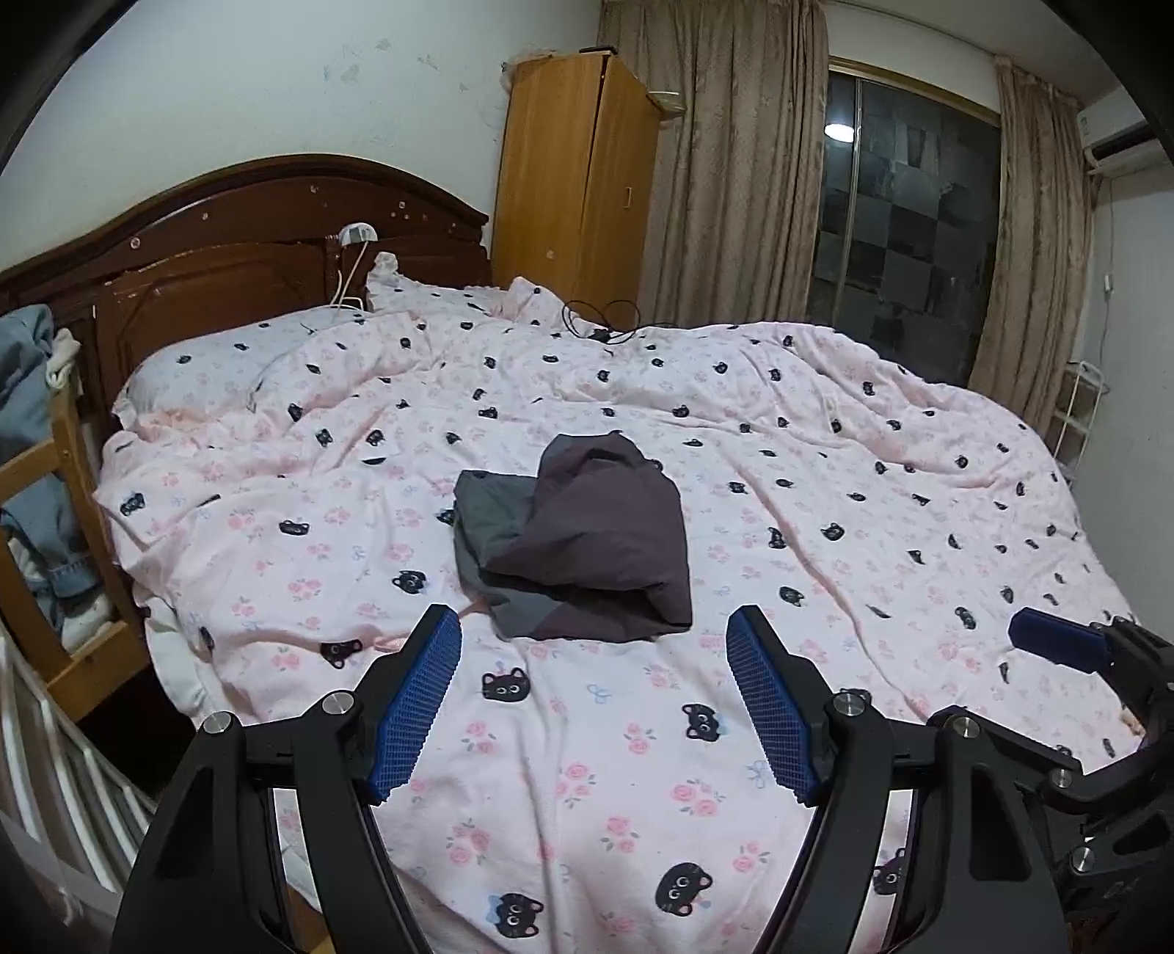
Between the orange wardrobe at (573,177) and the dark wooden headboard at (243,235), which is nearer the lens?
the dark wooden headboard
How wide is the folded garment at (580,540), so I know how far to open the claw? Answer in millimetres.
~193 millimetres
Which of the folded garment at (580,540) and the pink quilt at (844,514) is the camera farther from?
the pink quilt
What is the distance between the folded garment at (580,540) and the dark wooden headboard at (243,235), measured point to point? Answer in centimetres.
~116.8 centimetres
